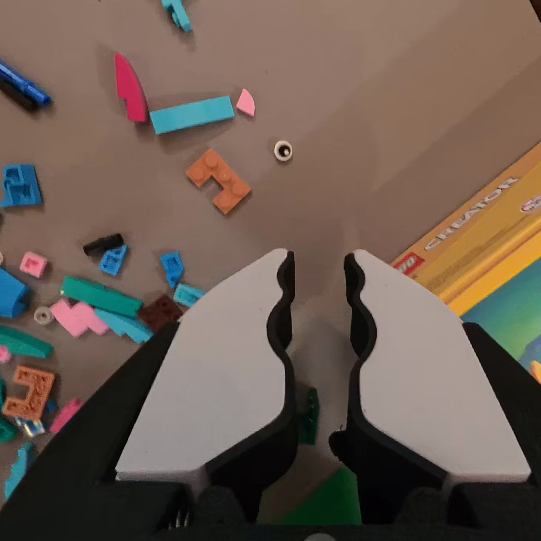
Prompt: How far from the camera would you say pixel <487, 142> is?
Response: Around 18.0 cm.

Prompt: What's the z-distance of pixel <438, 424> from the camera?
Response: I'd say 6.7 cm.

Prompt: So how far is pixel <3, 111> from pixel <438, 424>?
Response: About 19.9 cm apart.

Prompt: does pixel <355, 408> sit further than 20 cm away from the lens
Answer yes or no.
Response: No

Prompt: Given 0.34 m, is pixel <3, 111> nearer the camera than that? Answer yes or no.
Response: Yes

